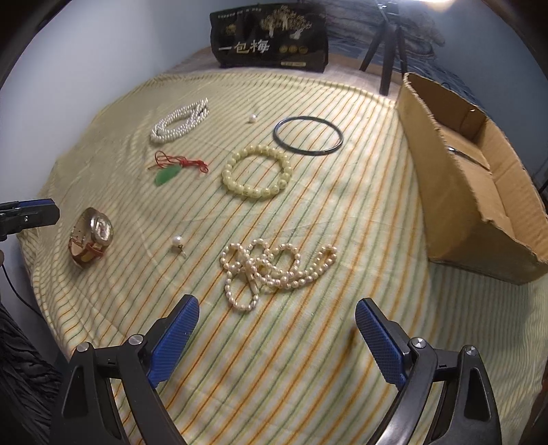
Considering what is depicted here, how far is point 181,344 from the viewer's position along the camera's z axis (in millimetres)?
84

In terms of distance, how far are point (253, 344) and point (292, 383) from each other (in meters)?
0.033

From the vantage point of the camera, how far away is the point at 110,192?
181 millimetres

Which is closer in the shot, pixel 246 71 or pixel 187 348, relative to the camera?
pixel 187 348

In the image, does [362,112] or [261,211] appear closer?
[261,211]

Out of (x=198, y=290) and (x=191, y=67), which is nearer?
(x=198, y=290)

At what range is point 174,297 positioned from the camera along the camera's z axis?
0.128 metres

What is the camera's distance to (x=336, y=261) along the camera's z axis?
0.441 ft

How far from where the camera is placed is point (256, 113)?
22.2 cm

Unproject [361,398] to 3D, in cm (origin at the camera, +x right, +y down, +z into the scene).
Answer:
(5.2, 9.7, 9.2)

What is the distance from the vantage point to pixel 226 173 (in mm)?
168

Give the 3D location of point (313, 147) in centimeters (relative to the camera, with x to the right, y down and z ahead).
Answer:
(3.6, -8.6, 18.4)

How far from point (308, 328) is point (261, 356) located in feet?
0.107

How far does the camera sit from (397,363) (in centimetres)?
6.0

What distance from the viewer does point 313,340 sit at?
11.2 cm

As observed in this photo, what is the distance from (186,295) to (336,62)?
0.518 m

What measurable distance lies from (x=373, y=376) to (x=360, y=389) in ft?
0.038
